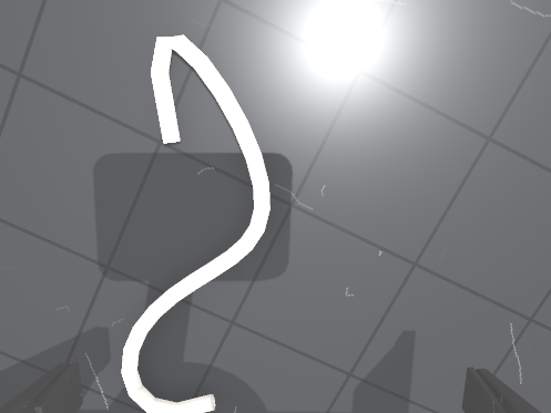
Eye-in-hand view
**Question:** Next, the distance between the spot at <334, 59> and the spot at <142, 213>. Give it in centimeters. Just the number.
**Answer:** 8.1

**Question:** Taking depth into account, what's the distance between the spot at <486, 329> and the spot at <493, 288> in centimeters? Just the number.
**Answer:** 1.6

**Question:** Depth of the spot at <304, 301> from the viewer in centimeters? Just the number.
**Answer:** 14.2

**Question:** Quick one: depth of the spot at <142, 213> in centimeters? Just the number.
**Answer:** 13.5

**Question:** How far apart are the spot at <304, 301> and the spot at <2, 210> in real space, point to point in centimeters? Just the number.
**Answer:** 10.9

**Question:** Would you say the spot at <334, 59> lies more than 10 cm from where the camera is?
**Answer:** yep

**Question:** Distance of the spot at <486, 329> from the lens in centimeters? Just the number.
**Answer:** 14.4

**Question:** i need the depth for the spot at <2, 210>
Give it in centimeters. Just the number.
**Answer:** 13.5

